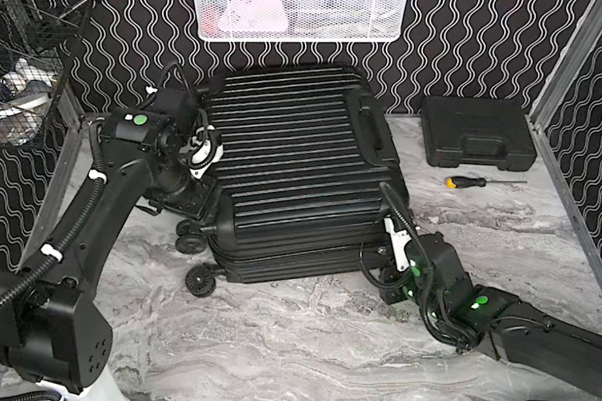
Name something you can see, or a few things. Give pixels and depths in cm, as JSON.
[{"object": "yellow black handled screwdriver", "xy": [452, 181], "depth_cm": 107.9}, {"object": "black plastic tool case", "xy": [487, 132], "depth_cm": 112.6}, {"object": "black wire mesh basket", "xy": [2, 81], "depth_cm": 85.6}]
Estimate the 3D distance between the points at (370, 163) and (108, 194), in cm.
49.6
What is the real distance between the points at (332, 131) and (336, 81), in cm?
14.0
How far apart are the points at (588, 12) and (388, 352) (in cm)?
81.7
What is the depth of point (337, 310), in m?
0.913
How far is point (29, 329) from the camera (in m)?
0.481
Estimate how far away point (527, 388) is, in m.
0.823
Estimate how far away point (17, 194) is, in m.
1.017
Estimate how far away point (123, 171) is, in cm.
53.2
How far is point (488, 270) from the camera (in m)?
0.963
